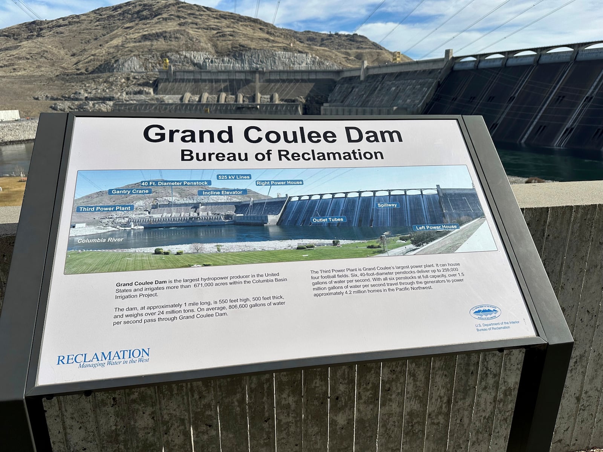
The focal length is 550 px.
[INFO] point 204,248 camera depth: 103 centimetres.
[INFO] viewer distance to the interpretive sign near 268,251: 105 centimetres.
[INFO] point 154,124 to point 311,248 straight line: 40 centimetres.
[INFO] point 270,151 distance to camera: 114 centimetres.
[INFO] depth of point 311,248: 106 centimetres.
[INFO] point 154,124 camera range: 111 centimetres.
